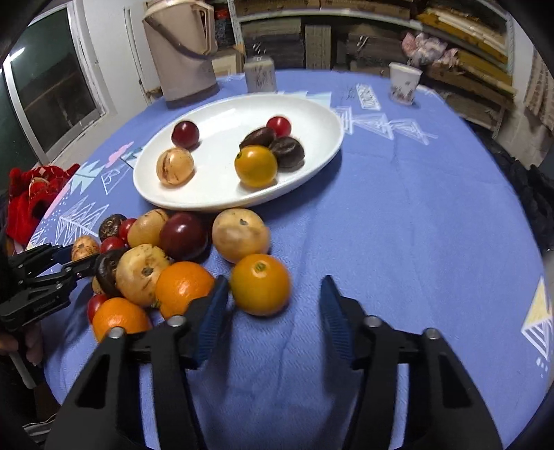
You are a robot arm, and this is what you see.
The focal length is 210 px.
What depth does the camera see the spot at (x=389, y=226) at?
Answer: 16.3 centimetres
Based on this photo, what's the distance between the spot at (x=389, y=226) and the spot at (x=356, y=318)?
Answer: 11.6 centimetres
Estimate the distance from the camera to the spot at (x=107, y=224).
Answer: 17.9 centimetres
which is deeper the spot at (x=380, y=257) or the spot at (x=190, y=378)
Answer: the spot at (x=380, y=257)
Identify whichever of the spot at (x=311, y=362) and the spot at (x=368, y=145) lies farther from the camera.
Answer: the spot at (x=368, y=145)
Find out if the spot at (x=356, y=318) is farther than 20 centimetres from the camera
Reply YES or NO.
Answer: NO
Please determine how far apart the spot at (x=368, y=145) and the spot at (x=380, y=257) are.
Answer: 16.5 centimetres
